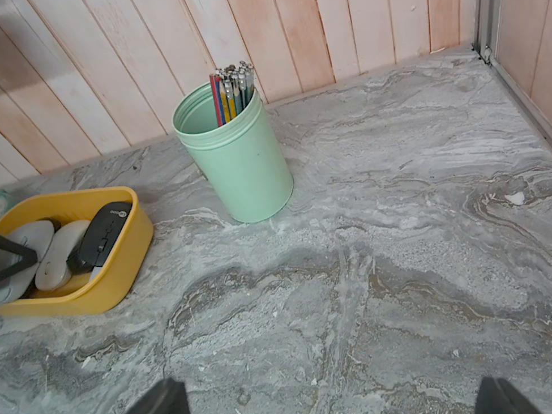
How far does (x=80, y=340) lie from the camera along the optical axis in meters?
0.550

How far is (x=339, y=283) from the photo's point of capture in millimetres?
455

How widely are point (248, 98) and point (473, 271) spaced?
0.322 meters

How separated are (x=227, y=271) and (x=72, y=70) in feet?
1.506

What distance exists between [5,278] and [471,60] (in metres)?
0.736

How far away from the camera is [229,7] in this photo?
63.5 centimetres

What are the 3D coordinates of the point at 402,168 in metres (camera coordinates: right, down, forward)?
(0.182, -0.052, 0.521)

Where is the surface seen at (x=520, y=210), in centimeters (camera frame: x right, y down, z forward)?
(29.5, 0.5, 41.9)

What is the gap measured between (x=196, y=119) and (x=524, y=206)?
16.93 inches

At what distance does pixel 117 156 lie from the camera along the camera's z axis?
787 mm

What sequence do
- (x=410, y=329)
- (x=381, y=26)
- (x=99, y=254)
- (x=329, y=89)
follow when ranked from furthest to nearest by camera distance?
(x=329, y=89), (x=381, y=26), (x=99, y=254), (x=410, y=329)

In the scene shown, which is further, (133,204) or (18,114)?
(18,114)

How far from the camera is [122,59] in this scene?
0.699 m

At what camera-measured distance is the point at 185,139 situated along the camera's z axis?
0.462m

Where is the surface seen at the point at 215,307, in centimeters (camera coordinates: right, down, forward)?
(-7.0, 11.5, 50.1)

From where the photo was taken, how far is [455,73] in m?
0.598

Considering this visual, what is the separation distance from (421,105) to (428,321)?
1.106ft

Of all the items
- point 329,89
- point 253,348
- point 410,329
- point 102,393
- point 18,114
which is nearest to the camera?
point 410,329

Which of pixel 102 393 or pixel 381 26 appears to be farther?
pixel 381 26

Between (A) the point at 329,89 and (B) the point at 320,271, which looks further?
(A) the point at 329,89

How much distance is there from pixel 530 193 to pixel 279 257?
12.88 inches

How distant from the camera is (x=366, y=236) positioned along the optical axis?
479 mm

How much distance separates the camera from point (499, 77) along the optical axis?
2.039ft
